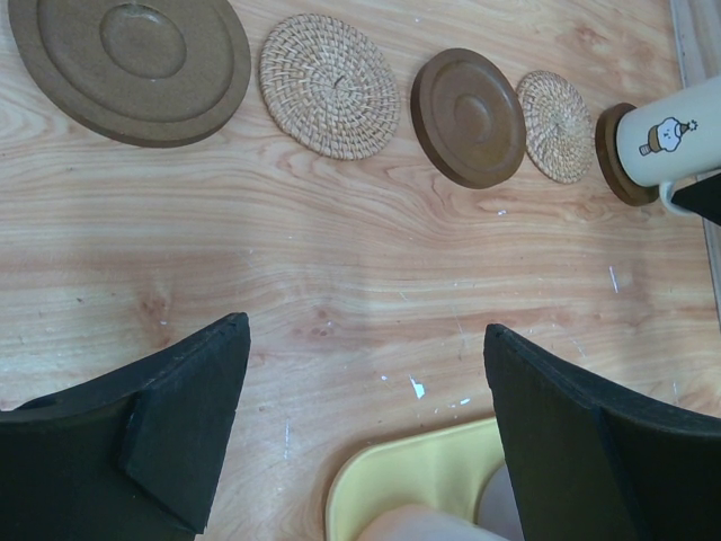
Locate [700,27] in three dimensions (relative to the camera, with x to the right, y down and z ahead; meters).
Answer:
(0.416, -0.309, 0.545)

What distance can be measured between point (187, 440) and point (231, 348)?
0.113 ft

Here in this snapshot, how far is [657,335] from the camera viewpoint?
1.475 feet

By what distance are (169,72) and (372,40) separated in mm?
148

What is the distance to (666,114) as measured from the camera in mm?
397

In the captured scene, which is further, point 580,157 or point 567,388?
point 580,157

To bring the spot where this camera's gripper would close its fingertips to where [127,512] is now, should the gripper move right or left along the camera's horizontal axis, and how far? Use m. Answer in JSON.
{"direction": "left", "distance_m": 0.042}

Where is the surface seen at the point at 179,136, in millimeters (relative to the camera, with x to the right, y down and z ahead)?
(-97, -71, 226)

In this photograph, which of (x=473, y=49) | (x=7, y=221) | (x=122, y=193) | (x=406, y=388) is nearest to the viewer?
(x=7, y=221)

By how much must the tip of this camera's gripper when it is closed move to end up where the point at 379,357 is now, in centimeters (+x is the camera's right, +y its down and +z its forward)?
(0.8, 3.4, 13.1)

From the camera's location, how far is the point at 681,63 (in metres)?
0.559

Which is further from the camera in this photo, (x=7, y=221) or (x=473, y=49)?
(x=473, y=49)

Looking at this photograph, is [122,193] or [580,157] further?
[580,157]

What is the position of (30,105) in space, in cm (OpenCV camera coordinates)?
(-15.8, -7.9, 20.4)

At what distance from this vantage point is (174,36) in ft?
0.773

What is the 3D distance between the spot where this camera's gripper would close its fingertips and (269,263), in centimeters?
12.0

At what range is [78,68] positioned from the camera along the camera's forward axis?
0.208m

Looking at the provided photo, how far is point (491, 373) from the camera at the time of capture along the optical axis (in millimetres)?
141

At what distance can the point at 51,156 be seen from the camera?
0.205 meters

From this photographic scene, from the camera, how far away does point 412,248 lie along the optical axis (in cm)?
30.6

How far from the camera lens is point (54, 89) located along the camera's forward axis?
0.202 metres

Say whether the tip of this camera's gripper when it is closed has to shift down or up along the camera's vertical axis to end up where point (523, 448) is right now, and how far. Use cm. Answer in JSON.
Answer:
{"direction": "down", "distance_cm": 2.5}

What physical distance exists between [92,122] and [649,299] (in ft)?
1.634

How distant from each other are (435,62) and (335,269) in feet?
0.582

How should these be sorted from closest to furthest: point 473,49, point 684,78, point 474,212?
point 474,212, point 473,49, point 684,78

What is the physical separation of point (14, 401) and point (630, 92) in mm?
598

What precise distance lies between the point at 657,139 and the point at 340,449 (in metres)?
0.394
